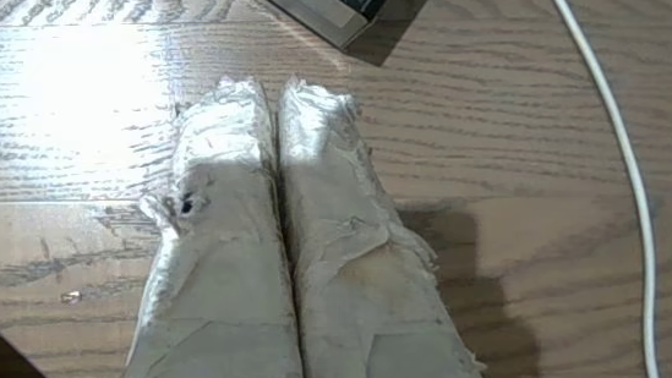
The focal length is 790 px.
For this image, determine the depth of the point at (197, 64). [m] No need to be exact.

0.57 m

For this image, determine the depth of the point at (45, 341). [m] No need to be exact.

0.57 m

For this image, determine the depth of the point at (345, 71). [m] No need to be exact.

0.58 m

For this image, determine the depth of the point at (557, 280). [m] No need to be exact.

0.61 m

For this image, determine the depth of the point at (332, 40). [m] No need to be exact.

0.56 m

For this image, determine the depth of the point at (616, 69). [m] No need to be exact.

0.60 m

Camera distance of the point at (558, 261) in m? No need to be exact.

0.61 m

